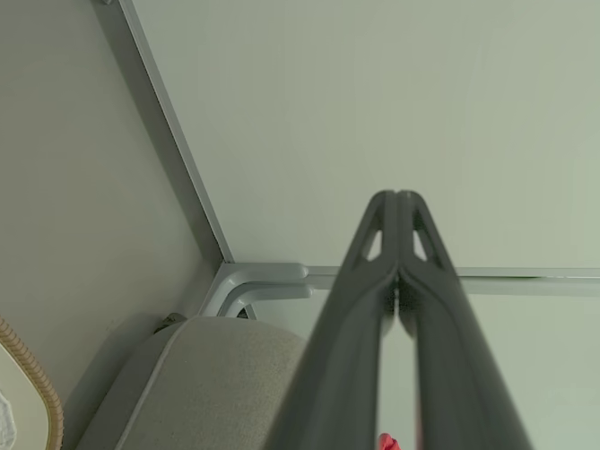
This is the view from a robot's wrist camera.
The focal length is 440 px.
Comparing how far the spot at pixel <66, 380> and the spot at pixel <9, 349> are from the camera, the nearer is the spot at pixel <9, 349>.
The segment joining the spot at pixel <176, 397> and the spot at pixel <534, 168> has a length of 25.4 inches.
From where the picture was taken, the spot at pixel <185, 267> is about 37.0 inches away.
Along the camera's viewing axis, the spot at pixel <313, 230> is 33.8 inches out.
